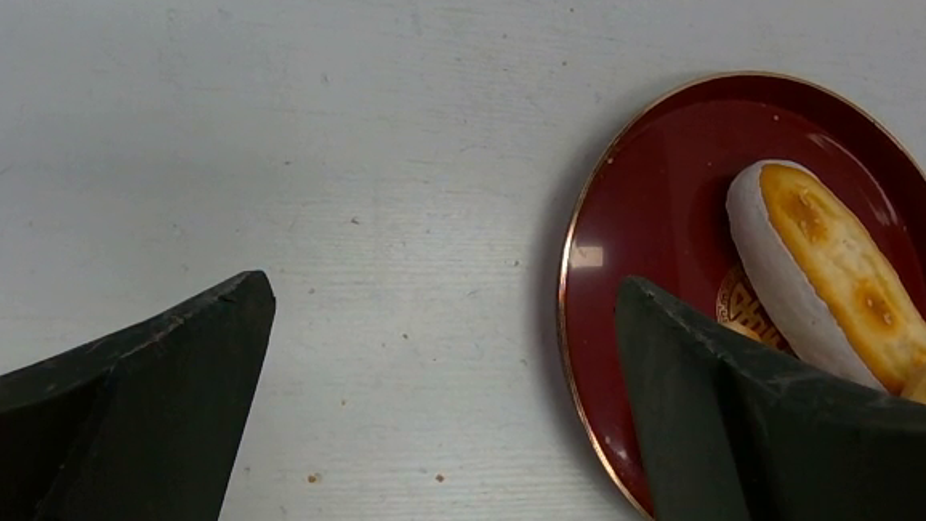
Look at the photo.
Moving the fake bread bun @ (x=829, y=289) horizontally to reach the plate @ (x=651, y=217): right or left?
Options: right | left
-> left
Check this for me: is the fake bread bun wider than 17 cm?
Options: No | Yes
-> No
